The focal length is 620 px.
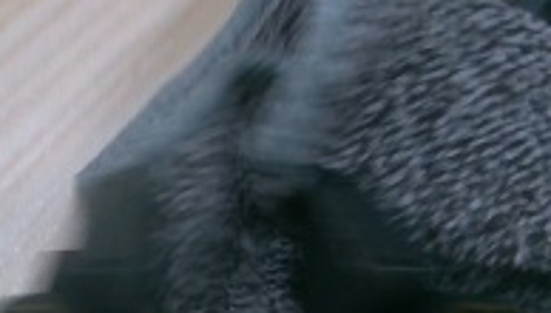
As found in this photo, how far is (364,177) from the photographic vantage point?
0.361ft

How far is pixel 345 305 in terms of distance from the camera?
0.251 ft

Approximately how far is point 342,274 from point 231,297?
2.3cm

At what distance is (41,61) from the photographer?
126mm

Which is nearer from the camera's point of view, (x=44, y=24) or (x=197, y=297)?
(x=197, y=297)

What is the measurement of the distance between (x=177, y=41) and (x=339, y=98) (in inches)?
1.73

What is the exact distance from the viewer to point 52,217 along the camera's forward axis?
11.1 cm

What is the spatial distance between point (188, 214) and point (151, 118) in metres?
0.026

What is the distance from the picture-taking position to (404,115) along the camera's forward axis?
116mm

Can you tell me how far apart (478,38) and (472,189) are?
2.9 cm

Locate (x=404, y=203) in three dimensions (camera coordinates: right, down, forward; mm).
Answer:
(21, 8, 110)

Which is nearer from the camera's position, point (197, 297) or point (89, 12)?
point (197, 297)

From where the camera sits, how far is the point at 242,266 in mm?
97

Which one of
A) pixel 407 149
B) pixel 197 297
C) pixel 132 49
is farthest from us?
pixel 132 49

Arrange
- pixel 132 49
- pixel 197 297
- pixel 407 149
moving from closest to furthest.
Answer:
pixel 197 297
pixel 407 149
pixel 132 49

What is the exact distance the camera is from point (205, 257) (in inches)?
3.73

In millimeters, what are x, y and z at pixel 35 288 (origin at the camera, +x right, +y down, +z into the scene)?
(-42, 24, 104)

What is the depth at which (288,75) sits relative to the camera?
116 mm

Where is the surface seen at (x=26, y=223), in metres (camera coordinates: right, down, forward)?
(-0.046, 0.012, 0.109)

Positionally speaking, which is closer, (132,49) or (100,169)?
(100,169)

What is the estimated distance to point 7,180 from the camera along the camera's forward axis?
0.111 metres

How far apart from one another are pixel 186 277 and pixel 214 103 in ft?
0.103
